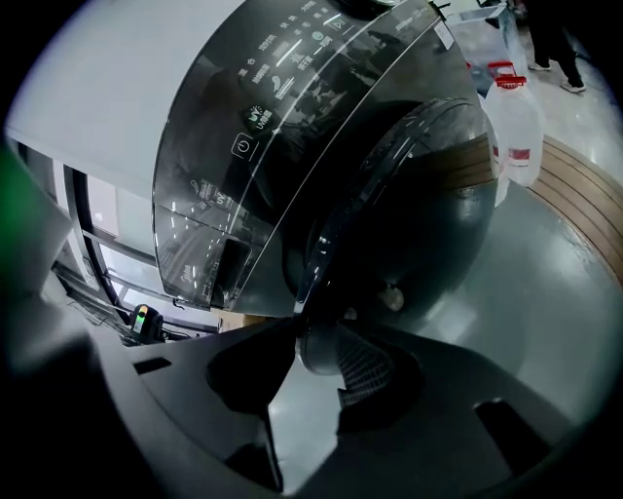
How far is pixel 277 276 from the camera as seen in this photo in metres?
0.212

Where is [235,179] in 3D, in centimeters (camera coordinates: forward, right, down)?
(11.1, -6.9, -5.9)

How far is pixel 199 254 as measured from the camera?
15.3 cm

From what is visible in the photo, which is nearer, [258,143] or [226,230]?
[258,143]

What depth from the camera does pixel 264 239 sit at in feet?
0.527

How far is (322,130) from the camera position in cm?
10.1

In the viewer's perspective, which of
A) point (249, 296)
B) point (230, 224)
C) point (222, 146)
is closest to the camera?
point (222, 146)

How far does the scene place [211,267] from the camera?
0.561 feet

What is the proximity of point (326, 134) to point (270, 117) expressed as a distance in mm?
47

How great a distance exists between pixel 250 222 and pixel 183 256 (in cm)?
10.6

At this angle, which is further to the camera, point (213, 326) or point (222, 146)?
point (213, 326)

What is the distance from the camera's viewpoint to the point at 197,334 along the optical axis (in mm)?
2067

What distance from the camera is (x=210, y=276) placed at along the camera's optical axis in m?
0.182

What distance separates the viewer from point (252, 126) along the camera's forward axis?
0.287 feet

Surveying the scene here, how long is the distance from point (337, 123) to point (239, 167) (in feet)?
0.290

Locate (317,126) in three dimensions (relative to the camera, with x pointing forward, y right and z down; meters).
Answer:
(0.098, 0.002, -0.098)

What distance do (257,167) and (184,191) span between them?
0.240 ft

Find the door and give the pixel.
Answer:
[409, 174]
